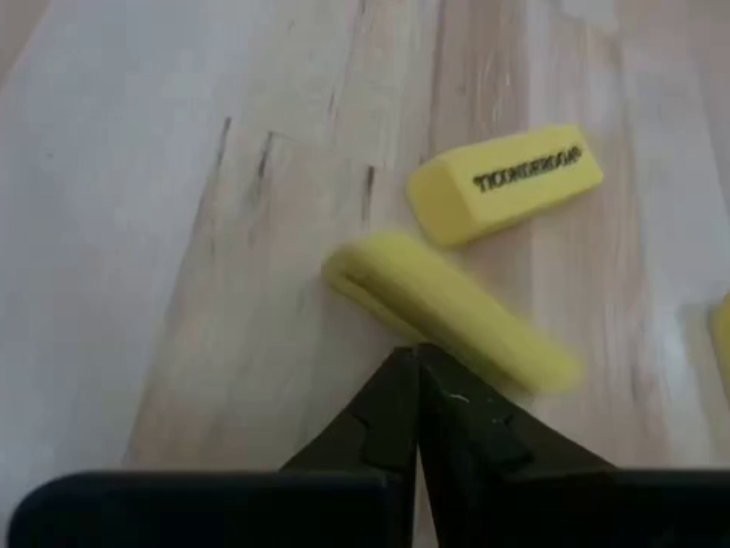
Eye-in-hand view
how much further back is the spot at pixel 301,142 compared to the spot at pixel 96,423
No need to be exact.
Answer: 35 mm
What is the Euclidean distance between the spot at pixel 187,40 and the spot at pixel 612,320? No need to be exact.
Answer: 138 mm
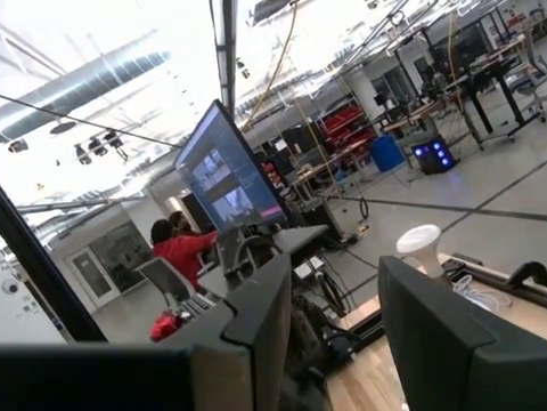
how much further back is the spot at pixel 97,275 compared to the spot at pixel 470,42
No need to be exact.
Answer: 920 mm
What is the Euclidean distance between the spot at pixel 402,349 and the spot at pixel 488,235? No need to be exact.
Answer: 3050 mm
